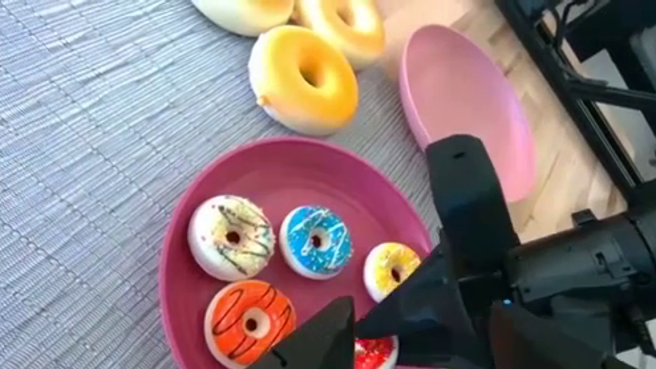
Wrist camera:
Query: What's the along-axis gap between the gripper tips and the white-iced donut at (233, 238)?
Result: 0.135 metres
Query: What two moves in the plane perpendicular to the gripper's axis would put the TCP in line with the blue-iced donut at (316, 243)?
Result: left by 0.059 metres / down by 0.043 metres
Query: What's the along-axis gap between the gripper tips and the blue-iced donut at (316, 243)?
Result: 0.172 metres
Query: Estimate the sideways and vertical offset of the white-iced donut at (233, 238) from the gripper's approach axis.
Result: left by 0.101 metres / down by 0.026 metres
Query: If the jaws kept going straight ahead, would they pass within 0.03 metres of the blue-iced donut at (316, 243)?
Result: nope
